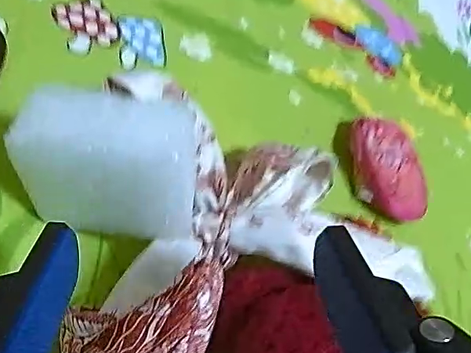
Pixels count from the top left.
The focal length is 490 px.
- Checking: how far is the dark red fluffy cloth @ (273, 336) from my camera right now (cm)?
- About 15.3 centimetres.
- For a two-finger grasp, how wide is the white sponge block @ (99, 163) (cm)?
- About 6.1 centimetres.
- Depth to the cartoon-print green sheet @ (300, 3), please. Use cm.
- About 36.8 centimetres.
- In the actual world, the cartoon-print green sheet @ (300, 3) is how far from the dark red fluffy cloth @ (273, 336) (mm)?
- About 273 millimetres.
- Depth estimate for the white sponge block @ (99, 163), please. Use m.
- About 0.147 metres.
